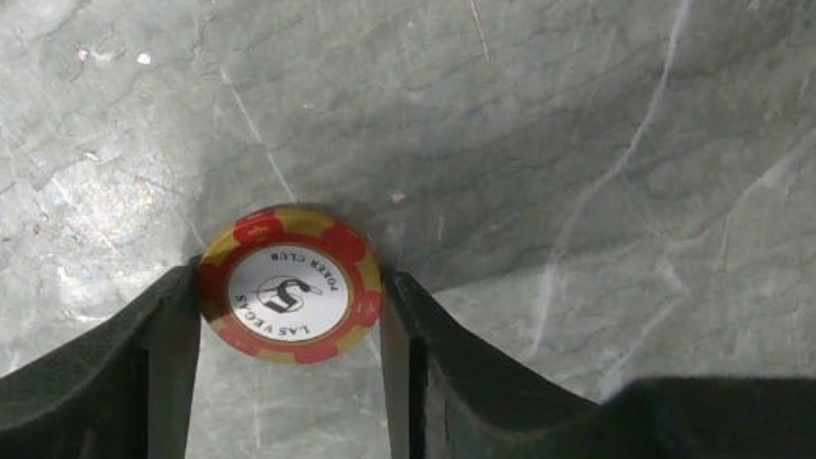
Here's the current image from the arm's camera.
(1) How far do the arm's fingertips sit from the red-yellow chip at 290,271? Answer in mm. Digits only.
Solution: 7
